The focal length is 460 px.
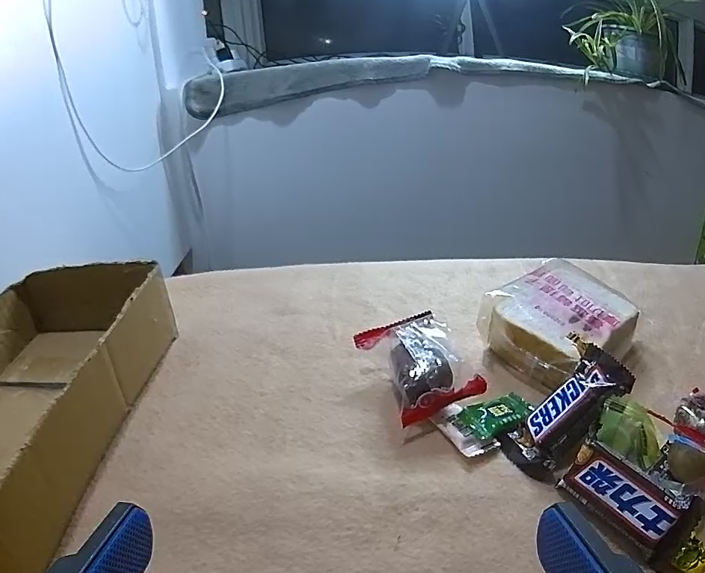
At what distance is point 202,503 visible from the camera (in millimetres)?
206

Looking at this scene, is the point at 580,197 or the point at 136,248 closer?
the point at 136,248

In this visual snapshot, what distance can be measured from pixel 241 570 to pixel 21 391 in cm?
25.5

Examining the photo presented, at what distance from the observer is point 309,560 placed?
17.6cm

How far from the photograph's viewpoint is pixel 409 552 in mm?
177

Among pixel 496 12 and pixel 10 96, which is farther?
pixel 496 12

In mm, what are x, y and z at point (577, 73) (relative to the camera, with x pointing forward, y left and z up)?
(698, -397, 402)

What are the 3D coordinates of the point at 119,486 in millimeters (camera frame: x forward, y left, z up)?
(216, 132, -107)

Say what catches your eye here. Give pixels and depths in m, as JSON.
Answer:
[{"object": "red-ended cake pack", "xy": [422, 366], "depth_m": 0.253}, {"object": "blue label", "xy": [631, 508], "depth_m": 0.164}]

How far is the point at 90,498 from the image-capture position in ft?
0.684

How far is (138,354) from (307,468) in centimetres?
14.5

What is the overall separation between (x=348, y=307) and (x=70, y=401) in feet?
0.730

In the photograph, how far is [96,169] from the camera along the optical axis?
1.752ft

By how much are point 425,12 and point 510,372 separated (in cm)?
144.0

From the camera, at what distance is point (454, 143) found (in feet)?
2.562

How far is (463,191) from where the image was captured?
819mm

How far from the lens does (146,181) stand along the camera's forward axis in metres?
0.687

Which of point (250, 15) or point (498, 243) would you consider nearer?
point (498, 243)
